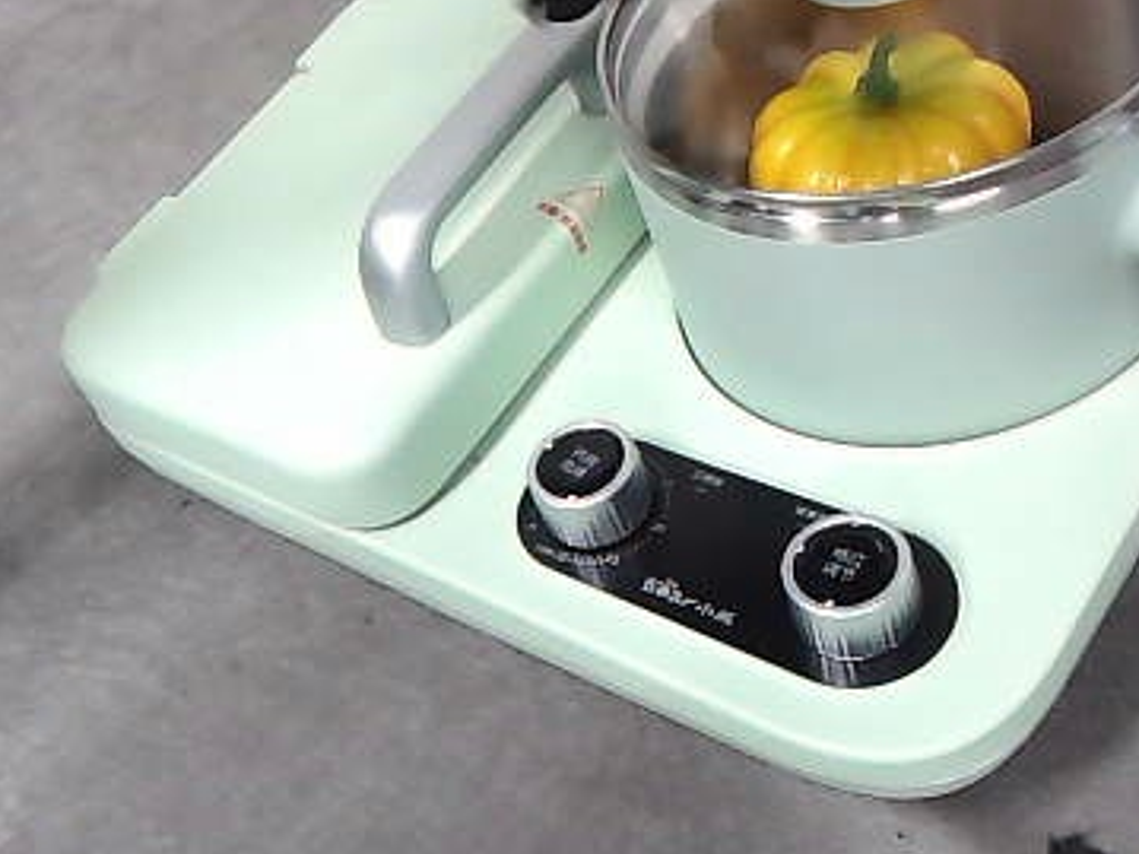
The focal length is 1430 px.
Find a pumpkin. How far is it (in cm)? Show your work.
Position in the image: (896, 109)
Edges: (753, 130), (1023, 92)
Apparent span = √((1023 - 753)² + (130 - 92)²) = 273 px
True span ≈ 7.5 cm
Depth = focal length × true span / apparent span = 1430 × 7.5 / 273 = 39.3 cm
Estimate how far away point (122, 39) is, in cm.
79.8
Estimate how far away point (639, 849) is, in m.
0.41
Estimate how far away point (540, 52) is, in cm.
44.6
